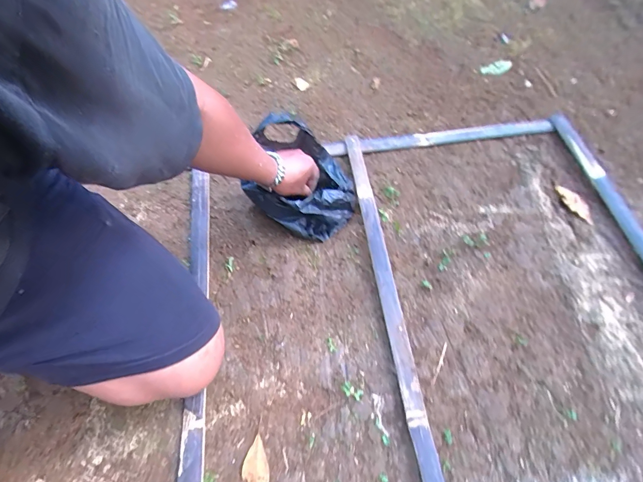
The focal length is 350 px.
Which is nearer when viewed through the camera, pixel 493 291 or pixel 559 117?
pixel 493 291

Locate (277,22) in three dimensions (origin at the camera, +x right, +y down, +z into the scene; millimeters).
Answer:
(-129, -645, 1032)

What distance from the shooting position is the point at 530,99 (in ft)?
2.71

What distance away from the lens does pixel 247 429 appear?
52.0 centimetres

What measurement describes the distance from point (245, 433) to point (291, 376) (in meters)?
0.10

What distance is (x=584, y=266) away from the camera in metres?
0.62

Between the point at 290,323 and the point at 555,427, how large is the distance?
1.379 feet

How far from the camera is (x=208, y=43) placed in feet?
3.23

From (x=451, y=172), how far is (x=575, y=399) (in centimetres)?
46.0

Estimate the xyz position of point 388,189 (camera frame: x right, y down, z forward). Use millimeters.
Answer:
(138, -107, 727)

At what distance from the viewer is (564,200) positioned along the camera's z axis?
0.69 meters

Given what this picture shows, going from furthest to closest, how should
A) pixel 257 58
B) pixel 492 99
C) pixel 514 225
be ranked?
1. pixel 257 58
2. pixel 492 99
3. pixel 514 225

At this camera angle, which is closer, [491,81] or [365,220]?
[365,220]

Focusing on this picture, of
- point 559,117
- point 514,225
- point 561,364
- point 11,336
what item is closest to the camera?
point 11,336

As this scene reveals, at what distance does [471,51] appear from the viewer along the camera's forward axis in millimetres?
907

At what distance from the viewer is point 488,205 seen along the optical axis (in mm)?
697

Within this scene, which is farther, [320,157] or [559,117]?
[559,117]

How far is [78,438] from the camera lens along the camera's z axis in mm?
522

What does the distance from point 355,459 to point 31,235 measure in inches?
18.98

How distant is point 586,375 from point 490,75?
2.319 ft

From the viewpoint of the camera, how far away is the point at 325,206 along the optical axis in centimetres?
64.8

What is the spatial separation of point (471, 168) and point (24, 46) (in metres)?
0.75

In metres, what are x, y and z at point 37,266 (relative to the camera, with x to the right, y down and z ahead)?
(-0.276, 0.025, 0.341)
